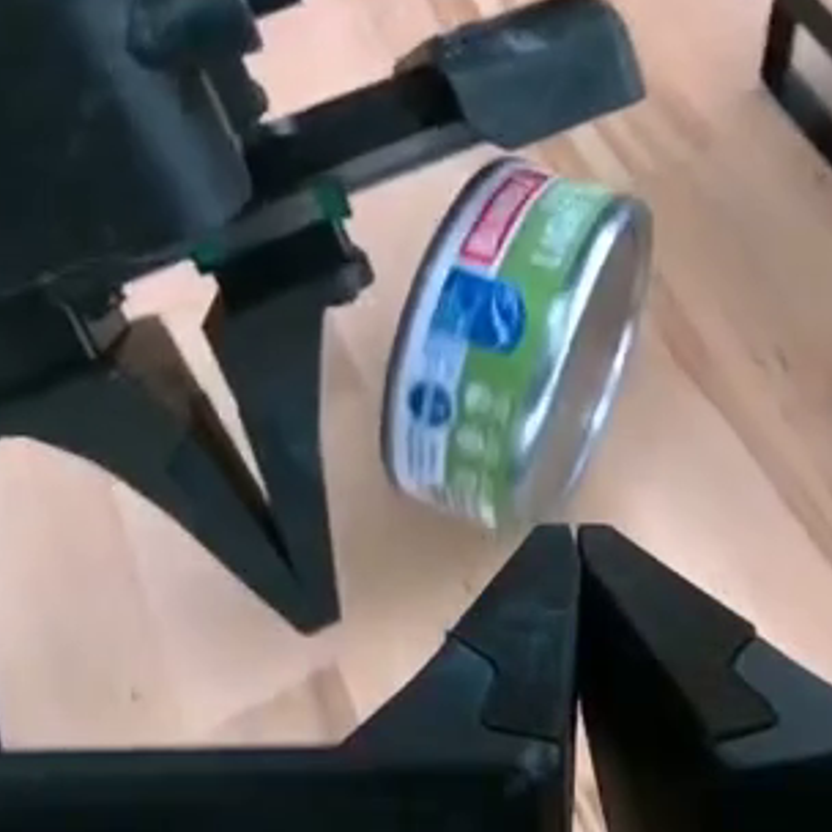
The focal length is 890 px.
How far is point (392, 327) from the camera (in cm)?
27.3
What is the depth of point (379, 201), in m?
0.29
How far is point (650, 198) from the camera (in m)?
0.28
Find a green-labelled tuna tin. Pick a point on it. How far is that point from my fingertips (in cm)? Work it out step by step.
Where the fingertips would meet: at (584, 562), depth ≈ 10.9 cm
Green-labelled tuna tin: at (526, 296), depth ≈ 17.5 cm
Forward = object depth − fingertip depth = 17.5 − 10.9 = 6.6 cm
Right of the fingertips ≈ -0.5 cm
Down from the fingertips ≈ -4.1 cm
Distance = √(forward² + right² + down²) = √(6.6² + (-0.5)² + (-4.1)²) = 7.8 cm
